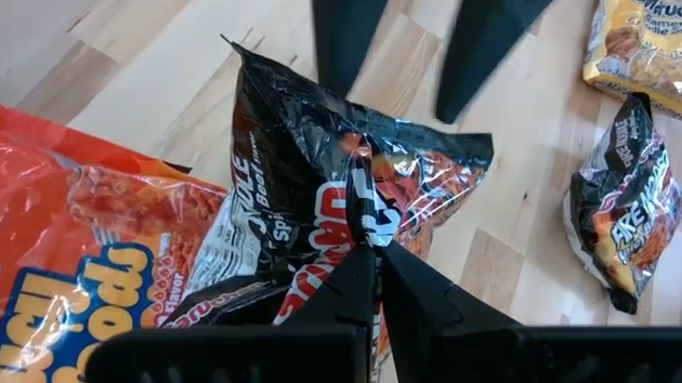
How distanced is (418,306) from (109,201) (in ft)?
0.47

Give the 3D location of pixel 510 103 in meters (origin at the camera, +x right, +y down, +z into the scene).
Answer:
(0.153, -0.080, 0.315)

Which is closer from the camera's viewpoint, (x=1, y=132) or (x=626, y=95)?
(x=1, y=132)

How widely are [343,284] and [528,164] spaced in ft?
0.91

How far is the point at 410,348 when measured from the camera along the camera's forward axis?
0.07 meters

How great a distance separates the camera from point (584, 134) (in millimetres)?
332

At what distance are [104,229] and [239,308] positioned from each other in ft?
0.27

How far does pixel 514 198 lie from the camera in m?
0.28

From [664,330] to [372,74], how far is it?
265 mm

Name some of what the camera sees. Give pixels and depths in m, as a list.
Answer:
- dark packet (318, 203): 0.102 m

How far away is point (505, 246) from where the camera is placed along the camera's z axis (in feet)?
0.87

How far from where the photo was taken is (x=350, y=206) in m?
0.10

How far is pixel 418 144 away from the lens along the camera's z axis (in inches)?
5.34

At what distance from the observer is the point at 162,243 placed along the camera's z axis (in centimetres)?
15.6

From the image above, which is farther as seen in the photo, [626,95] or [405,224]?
[626,95]

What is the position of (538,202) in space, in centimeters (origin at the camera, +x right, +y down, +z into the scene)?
(16.4, 0.9, 28.8)

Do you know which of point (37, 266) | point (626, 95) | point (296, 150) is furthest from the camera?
point (626, 95)

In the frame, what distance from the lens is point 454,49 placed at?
100mm
